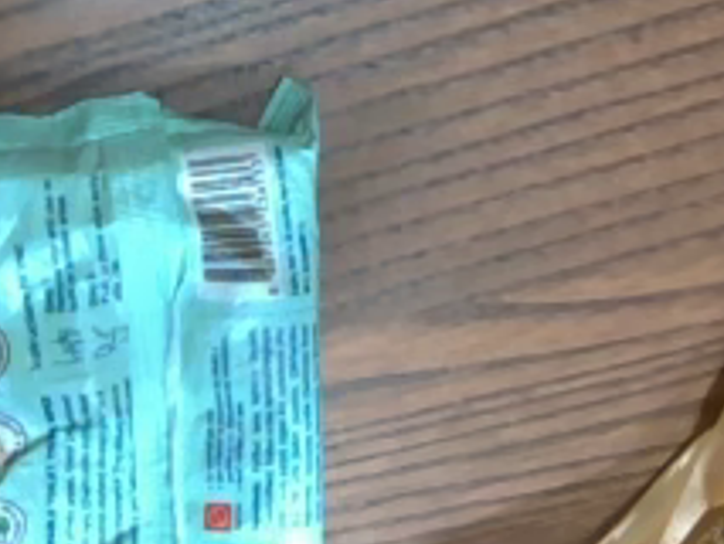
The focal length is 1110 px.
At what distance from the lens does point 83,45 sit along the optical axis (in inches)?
8.11

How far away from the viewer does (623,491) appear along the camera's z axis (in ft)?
0.91

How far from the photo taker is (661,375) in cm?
26.9

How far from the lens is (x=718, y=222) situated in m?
0.26

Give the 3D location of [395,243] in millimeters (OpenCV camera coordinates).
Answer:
(7, -7, 237)

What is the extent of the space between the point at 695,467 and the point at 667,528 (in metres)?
0.02

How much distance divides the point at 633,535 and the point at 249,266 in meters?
0.13

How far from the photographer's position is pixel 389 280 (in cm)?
24.0

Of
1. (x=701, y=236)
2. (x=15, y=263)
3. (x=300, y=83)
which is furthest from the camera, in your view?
(x=701, y=236)

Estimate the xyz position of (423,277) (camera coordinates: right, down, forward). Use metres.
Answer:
(0.013, 0.001, 0.242)

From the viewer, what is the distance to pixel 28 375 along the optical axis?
0.20 meters

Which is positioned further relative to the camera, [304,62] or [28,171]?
[304,62]

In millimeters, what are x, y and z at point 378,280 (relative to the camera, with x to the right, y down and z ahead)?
(4, 1, 239)

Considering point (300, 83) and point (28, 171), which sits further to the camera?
point (300, 83)

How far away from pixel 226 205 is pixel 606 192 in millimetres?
92

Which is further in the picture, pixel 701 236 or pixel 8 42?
pixel 701 236

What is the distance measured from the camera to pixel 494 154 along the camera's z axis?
237 millimetres

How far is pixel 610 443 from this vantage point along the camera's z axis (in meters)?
0.27

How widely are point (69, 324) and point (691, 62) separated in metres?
0.14

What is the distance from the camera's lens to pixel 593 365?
0.26m

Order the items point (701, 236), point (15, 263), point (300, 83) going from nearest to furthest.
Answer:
point (15, 263), point (300, 83), point (701, 236)

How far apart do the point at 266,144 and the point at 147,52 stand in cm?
3.0

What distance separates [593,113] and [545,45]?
20 millimetres
